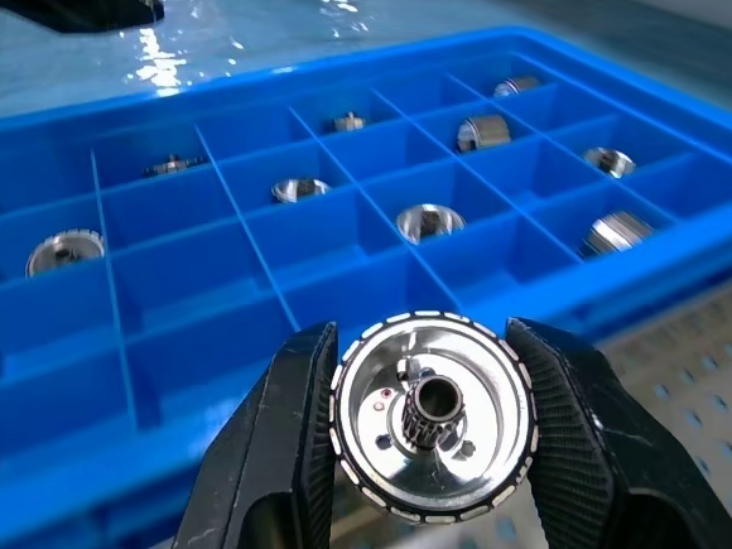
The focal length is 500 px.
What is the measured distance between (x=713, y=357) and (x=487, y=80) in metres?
0.228

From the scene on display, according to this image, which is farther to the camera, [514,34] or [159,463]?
[514,34]

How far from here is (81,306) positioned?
0.672ft

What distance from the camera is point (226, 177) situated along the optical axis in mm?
255

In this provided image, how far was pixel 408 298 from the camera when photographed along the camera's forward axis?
211mm

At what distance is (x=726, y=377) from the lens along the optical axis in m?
0.203

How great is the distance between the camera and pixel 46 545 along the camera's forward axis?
11.6cm

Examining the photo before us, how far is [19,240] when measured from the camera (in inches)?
8.89

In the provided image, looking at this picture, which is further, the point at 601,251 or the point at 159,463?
the point at 601,251

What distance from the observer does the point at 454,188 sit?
0.847 ft

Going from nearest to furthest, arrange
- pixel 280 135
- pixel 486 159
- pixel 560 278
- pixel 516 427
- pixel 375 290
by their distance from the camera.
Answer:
pixel 516 427 → pixel 560 278 → pixel 375 290 → pixel 486 159 → pixel 280 135

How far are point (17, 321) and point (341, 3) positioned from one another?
1.827 feet

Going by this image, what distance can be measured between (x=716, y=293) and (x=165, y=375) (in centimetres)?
22.2

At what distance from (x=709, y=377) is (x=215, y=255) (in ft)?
0.707

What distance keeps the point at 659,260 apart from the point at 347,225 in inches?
5.25

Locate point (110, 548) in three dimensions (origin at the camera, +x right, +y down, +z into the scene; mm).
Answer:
(-64, 69, 122)

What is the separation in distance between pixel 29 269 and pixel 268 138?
151 millimetres

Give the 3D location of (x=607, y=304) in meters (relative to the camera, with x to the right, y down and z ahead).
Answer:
(0.084, 0.011, 0.173)

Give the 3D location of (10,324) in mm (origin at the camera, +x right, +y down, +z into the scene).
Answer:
(-143, 20, 196)

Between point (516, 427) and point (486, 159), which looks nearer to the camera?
point (516, 427)

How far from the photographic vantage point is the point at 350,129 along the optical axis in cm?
30.1

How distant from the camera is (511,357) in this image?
0.083 metres

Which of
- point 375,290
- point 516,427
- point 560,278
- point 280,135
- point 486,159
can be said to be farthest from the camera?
point 280,135
